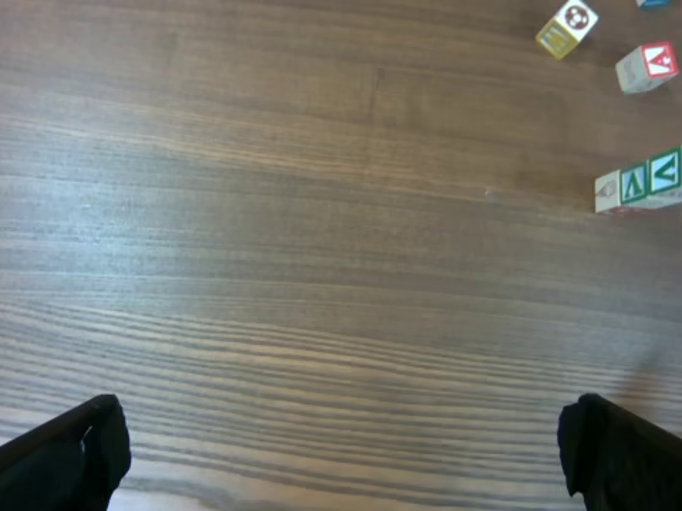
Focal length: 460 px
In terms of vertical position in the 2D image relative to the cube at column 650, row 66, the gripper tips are further down.
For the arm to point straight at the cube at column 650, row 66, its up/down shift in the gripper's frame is 47mm up.
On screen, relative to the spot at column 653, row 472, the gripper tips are higher.
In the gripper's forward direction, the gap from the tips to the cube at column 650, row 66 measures 347mm.
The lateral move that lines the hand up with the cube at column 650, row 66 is 251mm to the right.
